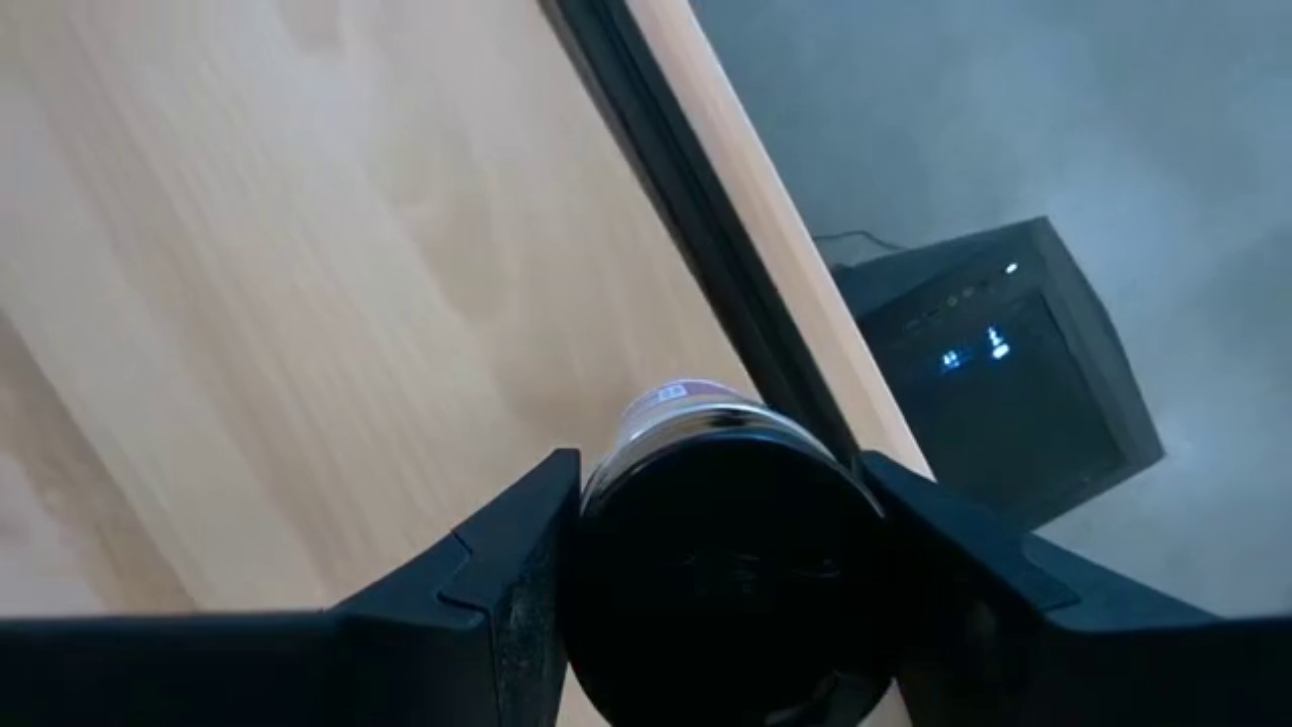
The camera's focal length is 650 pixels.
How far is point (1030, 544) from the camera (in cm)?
7.2
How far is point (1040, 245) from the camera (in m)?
0.536
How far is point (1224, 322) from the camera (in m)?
1.030
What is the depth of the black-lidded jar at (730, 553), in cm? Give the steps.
True size ≈ 4.1 cm
Edge pixels: (572, 553), (887, 553)
Apparent size = 887 - 572 = 315 px
Distance from the camera = focal length * true size / apparent size = 650 * 4.1 / 315 = 8.5 cm
